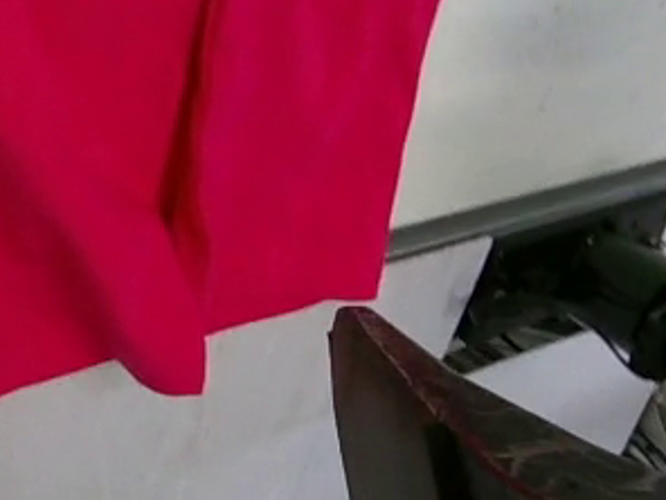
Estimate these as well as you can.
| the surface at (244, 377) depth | 42 centimeters. |
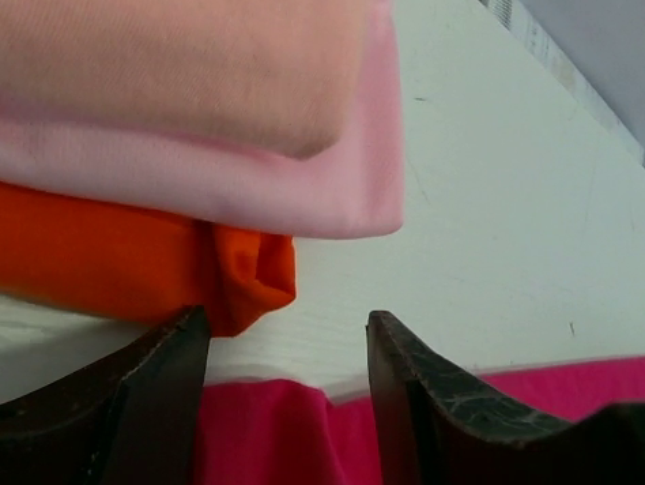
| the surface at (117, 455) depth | 8 centimeters. |
